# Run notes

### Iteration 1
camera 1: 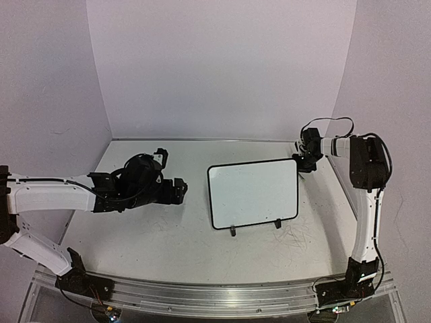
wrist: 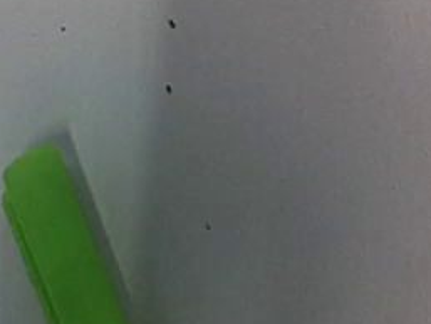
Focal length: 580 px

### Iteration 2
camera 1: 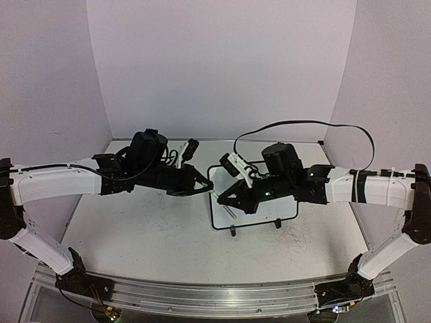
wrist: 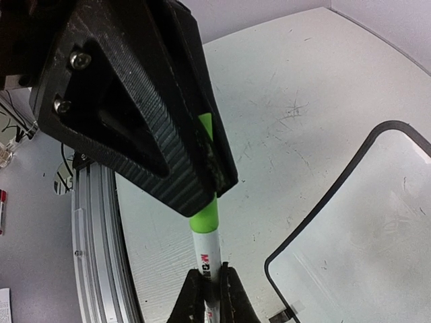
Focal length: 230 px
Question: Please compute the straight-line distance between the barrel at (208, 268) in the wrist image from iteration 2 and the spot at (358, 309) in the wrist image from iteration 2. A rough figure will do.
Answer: 0.15m.

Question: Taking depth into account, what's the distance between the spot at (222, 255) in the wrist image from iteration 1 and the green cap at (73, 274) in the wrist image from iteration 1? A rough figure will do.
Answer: 0.03m.

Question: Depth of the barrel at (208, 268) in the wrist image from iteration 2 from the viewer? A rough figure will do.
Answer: 0.09m.

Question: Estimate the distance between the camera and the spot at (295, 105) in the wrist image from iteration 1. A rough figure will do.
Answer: 0.11m.

